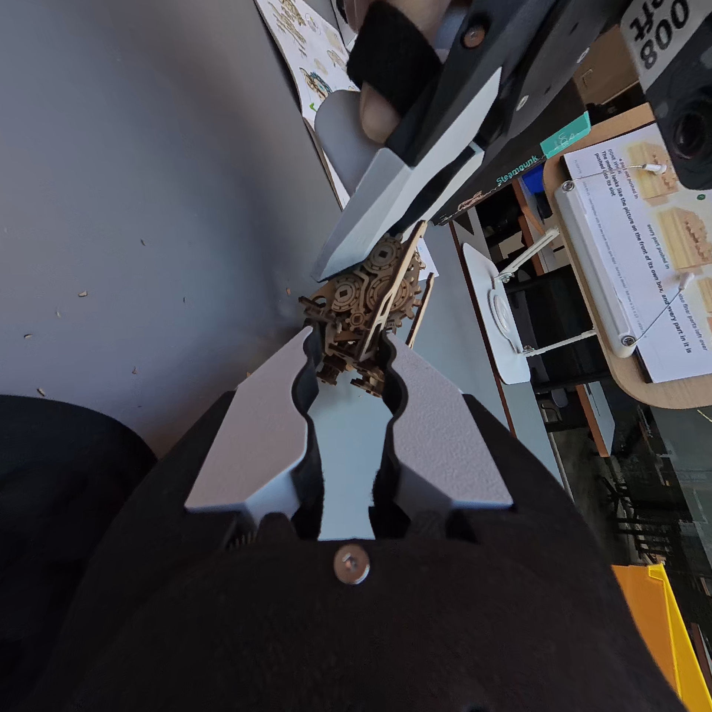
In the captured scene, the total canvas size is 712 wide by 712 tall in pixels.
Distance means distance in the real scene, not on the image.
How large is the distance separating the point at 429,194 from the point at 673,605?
41.8 cm

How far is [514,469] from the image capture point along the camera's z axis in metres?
0.070

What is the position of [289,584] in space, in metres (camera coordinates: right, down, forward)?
(-0.011, 0.037, 0.048)

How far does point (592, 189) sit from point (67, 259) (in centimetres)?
47.7

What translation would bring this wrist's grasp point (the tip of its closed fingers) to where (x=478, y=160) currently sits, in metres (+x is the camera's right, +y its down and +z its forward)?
(0.065, -0.088, 0.002)

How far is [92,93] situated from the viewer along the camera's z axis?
0.131 m

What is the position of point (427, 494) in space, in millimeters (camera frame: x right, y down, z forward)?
(16, 31, 67)

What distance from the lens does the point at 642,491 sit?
4.037 metres

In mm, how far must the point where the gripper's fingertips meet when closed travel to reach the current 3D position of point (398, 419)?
78

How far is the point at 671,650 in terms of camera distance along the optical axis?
7.80 inches

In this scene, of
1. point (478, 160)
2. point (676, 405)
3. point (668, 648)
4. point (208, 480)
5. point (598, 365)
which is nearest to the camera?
point (208, 480)

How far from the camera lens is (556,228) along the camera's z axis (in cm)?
38.8

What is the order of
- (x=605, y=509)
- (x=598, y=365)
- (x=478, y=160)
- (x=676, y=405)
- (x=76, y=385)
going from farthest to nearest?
(x=605, y=509), (x=598, y=365), (x=676, y=405), (x=478, y=160), (x=76, y=385)

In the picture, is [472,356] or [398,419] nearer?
[398,419]

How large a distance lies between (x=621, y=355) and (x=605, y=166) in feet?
0.727

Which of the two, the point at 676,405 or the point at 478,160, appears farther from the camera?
the point at 676,405

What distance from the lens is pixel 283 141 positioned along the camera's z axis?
0.218 metres

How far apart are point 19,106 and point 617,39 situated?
592.0 cm

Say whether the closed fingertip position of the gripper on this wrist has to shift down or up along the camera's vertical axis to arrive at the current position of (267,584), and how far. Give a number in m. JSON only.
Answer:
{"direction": "down", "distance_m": 0.050}

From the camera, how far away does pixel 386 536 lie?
7.09 inches

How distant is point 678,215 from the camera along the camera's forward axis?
32.0 centimetres

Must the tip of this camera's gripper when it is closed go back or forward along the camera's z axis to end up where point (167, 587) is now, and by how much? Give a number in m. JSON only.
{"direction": "back", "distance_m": 0.106}

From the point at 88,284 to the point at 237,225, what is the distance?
81 mm

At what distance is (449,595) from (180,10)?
12.09 inches

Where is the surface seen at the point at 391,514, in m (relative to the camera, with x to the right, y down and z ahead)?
(0.022, 0.098, 0.185)

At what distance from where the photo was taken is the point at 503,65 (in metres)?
0.100

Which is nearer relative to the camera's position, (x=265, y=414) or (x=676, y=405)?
(x=265, y=414)
